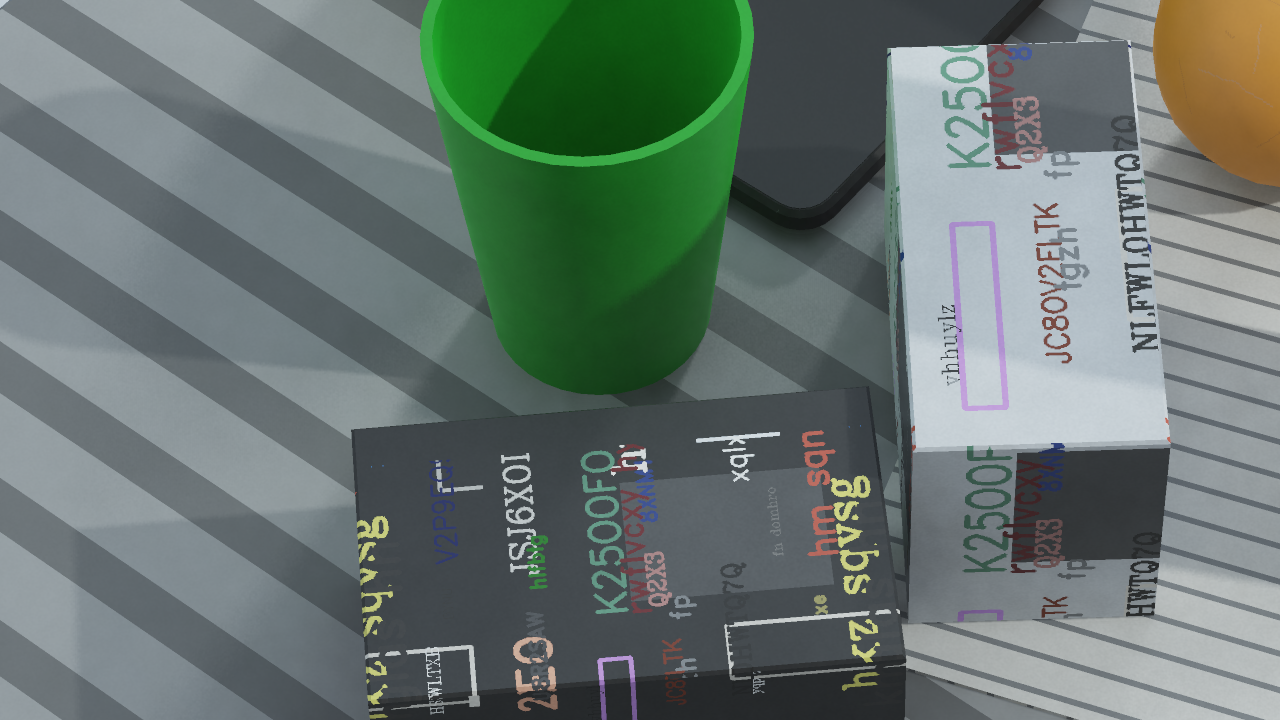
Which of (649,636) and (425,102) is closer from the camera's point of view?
(649,636)

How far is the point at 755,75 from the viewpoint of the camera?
4.452ft

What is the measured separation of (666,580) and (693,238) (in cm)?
10.3

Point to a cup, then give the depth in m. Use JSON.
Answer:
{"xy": [592, 227], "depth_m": 1.237}

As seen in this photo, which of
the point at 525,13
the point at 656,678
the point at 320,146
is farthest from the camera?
the point at 320,146

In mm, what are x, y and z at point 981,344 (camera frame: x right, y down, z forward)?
(81, -4, 1220)

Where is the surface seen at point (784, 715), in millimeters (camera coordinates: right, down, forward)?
(34, 83, 1201)

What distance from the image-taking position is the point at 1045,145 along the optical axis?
1256 mm

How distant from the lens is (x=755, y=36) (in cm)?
136.5

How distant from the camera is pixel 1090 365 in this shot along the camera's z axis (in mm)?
1216

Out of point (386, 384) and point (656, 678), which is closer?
point (656, 678)

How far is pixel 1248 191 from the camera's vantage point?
52.75 inches

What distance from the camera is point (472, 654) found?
1188 millimetres

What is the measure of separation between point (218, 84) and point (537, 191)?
0.173m

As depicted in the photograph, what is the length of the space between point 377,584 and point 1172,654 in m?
0.200

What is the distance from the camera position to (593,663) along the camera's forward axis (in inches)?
46.69

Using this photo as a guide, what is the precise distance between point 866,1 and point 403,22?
12.5 cm

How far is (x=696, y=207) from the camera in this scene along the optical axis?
4.100 ft
